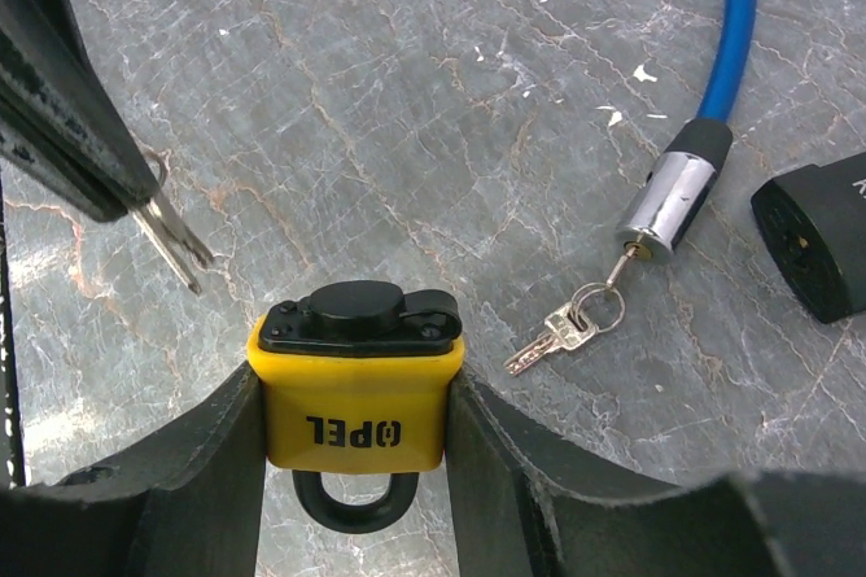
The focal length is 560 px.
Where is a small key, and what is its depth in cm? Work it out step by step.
Position in the image: (563, 336)
Endpoints: (510, 371), (585, 314)
Size in pixels = √((585 − 510)² + (371 − 314)²) = 94 px
Actual size ≈ 3.9 cm
Depth = focal length × actual size ÷ size in pixels = 560 × 3.9 ÷ 94 = 23.2 cm
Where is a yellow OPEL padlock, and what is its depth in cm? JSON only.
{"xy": [357, 349], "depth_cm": 12.4}
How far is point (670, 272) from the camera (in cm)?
23.2
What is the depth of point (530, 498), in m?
0.07
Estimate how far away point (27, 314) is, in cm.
30.9
